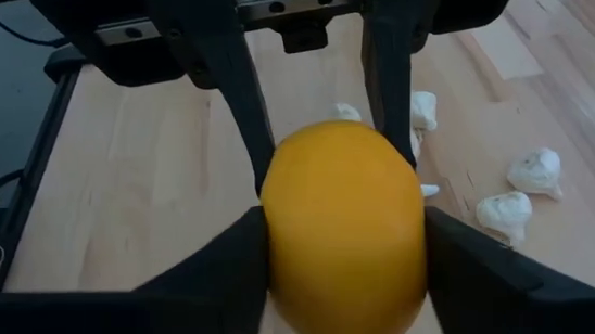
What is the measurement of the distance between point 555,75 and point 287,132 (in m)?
0.254

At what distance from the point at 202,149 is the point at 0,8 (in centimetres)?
42.6

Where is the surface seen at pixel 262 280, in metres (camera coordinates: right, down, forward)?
(-0.009, 0.028, 0.087)

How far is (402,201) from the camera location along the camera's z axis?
89 mm

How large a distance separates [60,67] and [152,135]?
16.9 cm

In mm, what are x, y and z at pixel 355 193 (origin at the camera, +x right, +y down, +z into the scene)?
(15, 7, 88)

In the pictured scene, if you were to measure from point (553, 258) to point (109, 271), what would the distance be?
0.998ft

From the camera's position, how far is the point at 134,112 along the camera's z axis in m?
0.350

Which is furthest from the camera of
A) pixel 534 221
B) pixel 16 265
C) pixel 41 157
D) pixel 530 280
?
pixel 41 157

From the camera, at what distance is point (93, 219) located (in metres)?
0.285

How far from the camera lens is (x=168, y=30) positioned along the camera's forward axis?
11.5 cm

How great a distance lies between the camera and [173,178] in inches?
11.75

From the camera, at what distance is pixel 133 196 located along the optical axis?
29.3 centimetres

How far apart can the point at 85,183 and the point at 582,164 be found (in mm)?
402

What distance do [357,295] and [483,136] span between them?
25.1 centimetres

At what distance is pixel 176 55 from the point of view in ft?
0.403

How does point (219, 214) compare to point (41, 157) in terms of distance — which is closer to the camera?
point (219, 214)

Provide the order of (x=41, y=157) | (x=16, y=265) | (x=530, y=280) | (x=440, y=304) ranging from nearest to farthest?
(x=530, y=280) < (x=440, y=304) < (x=16, y=265) < (x=41, y=157)

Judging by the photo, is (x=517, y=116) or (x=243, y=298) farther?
(x=517, y=116)

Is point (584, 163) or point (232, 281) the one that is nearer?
point (232, 281)

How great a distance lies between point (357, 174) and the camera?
0.300 feet

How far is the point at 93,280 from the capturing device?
0.839 feet

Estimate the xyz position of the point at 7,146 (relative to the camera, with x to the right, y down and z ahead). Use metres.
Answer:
(-0.275, -0.019, 0.343)
